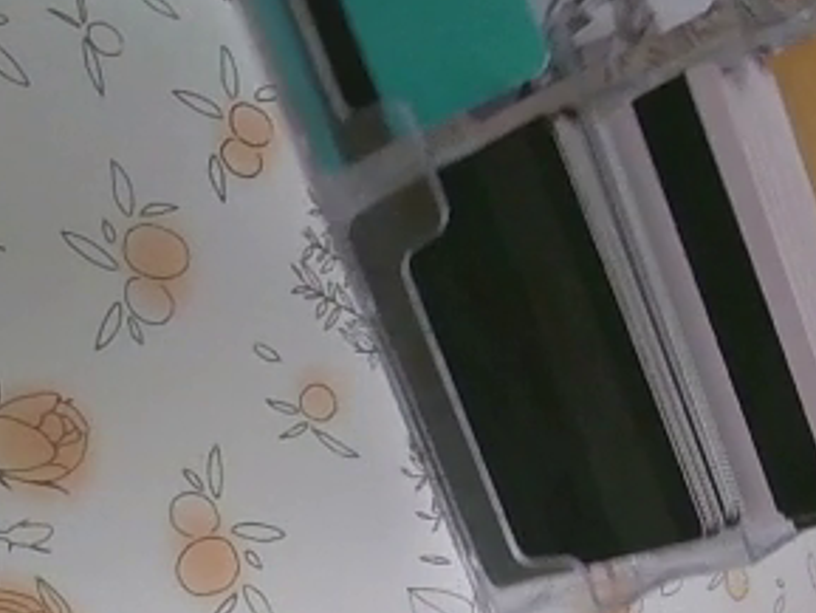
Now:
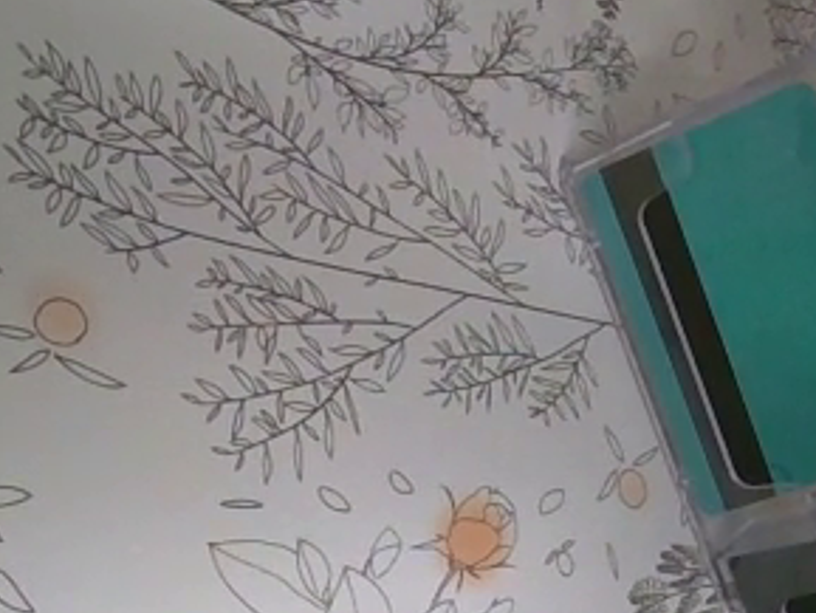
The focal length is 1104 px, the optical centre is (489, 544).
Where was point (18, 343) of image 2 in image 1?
[286, 416]
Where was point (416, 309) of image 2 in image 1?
hidden
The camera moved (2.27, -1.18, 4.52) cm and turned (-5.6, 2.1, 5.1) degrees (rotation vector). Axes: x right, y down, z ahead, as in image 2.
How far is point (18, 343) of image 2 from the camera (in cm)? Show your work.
Same point in image 1: (286, 416)
Lens distortion: small
Without the rotation = (286, 416) rotated by (5.6, -2.1, -5.1) degrees = (225, 325)
Disparity in x = 225 − 18 = 207 px
Pixels from centre = 225 − 489 = -264 px
Depth = (focal length × move right − pixels from centre × move ahead) / disparity = (1104 × 2.27 − (-264) × 4.52) / 207 = (2506.08 − (-1193.28)) / 207 = 3699.36 / 207 = 17.9 cm
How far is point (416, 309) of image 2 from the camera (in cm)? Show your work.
Same point in image 1: hidden, so can't triangulate
Depth ≈ 22.4 cm
